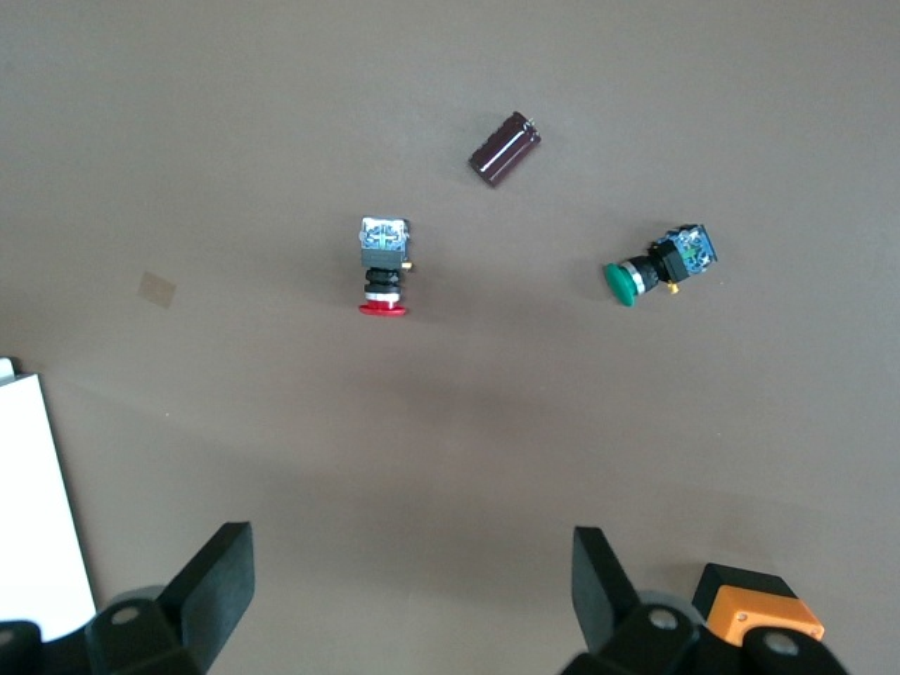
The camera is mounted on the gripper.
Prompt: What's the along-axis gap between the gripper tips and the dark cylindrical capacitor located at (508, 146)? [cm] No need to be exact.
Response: 27

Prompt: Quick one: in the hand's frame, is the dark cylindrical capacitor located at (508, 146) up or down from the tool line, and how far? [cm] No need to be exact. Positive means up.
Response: 18

